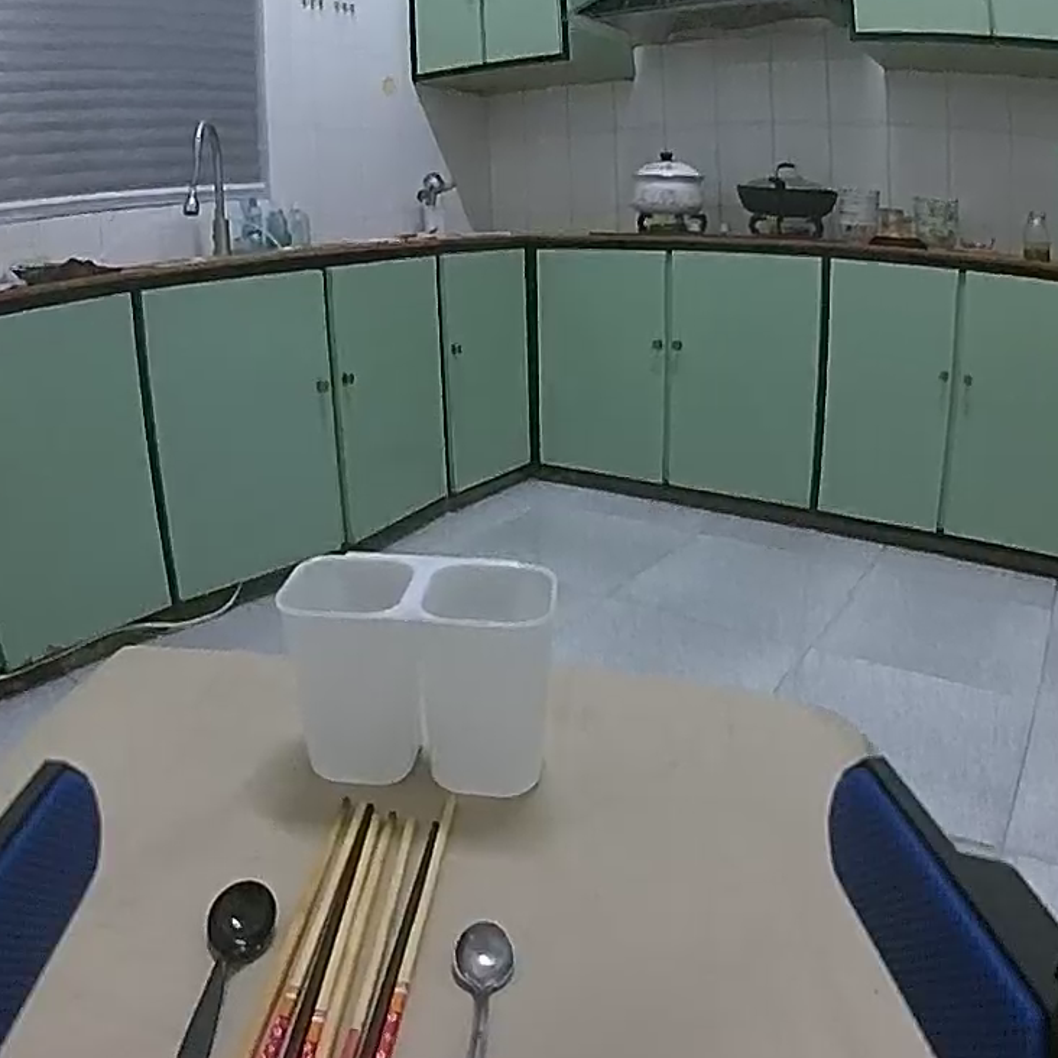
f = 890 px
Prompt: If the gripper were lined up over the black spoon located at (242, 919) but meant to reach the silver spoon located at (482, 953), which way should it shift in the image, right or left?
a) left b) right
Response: b

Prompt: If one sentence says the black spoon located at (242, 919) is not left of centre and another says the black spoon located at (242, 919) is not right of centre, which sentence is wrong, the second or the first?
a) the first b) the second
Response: a

